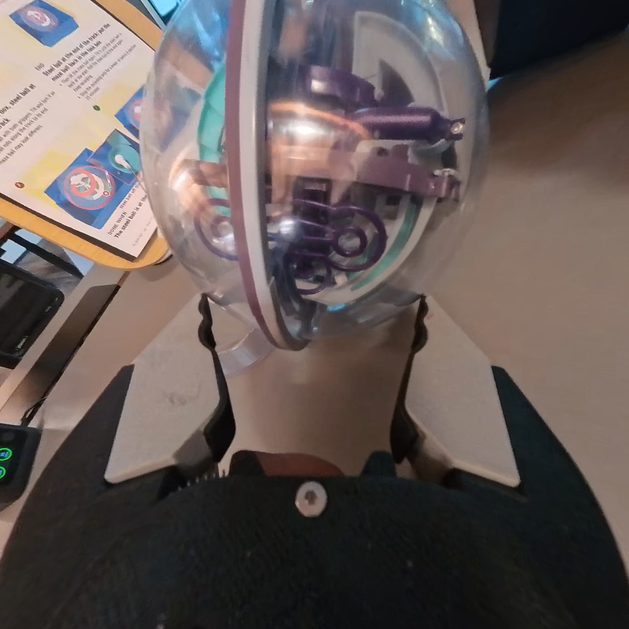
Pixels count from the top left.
Is it the point at 54,343 or the point at 404,426 that's closer to the camera?
(1) the point at 54,343 (2) the point at 404,426
Answer: (2)
Compute the depth of the point at 296,362 in camera coordinates.
(1) 317 millimetres (2) 199 millimetres
Answer: (2)
Estimate the distance that separates the point at 151,48 and the point at 315,321.
(1) 503 millimetres (2) 1068 millimetres
Answer: (1)
How far is the point at 54,343 from the point at 596,158?
(1) 337 millimetres (2) 658 millimetres
Answer: (2)
distance from camera to the point at 151,48?
(1) 361 millimetres (2) 1659 millimetres (3) 168 millimetres (4) 773 millimetres
Answer: (1)
what is distance of the point at 315,321 to the camera
(1) 12 millimetres (2) 48 millimetres (3) 24 millimetres (4) 97 millimetres
Answer: (4)
How much distance lies between the point at 404,426 and the point at 296,362, point to point?
(1) 135 millimetres (2) 67 millimetres (3) 555 millimetres (4) 274 millimetres
Answer: (1)
What's the camera's distance to the point at 242,375?
(1) 111 millimetres (2) 215 millimetres
Answer: (2)
